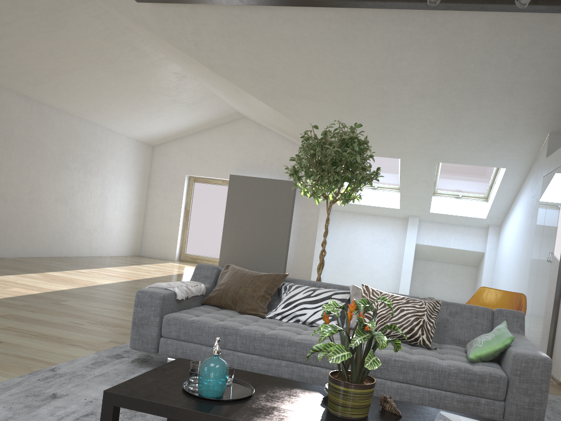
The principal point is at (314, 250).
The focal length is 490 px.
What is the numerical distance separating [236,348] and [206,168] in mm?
9538

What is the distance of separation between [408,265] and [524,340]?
6.78 meters

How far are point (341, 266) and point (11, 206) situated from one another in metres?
6.18

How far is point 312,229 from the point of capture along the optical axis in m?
11.3

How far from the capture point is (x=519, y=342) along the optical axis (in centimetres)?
299

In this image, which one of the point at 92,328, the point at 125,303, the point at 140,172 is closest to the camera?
the point at 92,328

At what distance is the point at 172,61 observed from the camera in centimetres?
830

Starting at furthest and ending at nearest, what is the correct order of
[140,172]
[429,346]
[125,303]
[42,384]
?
1. [140,172]
2. [125,303]
3. [429,346]
4. [42,384]

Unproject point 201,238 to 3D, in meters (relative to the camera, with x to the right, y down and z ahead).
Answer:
(-2.81, -0.30, 12.15)

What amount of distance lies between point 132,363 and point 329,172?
6.85 feet

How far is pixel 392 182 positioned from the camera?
9526 mm

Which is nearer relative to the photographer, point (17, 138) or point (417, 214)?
point (17, 138)

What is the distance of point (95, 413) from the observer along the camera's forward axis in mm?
2422

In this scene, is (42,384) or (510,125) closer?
(42,384)

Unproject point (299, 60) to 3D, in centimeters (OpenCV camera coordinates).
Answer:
(-18, -246, 629)

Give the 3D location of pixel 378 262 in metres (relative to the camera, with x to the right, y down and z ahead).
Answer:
(1.35, 0.24, 10.15)

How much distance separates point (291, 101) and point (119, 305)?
3.77 m

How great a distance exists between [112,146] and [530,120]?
845 centimetres

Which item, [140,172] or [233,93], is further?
[140,172]

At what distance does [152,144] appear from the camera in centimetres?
1210

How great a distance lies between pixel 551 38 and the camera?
5.19 m

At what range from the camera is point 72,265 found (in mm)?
8413

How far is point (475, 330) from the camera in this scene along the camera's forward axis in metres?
3.40
